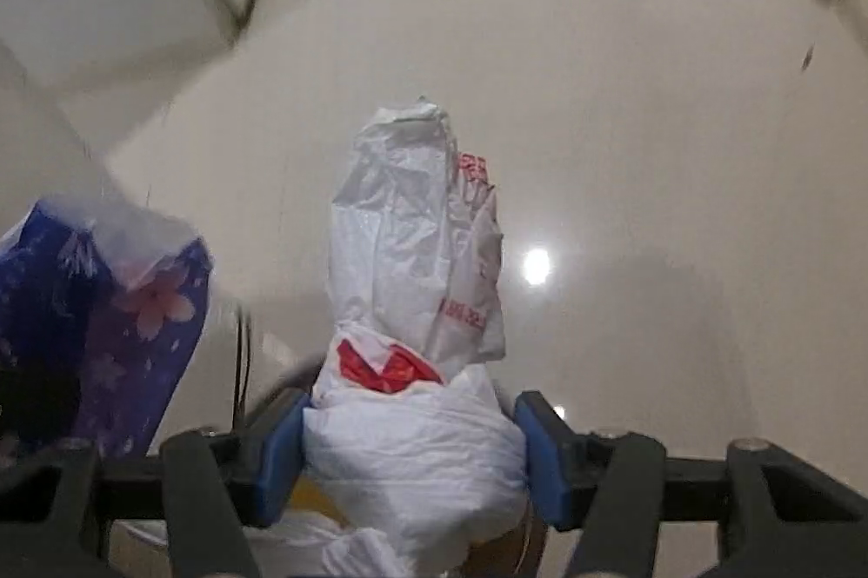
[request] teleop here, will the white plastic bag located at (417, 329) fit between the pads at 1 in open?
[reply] No
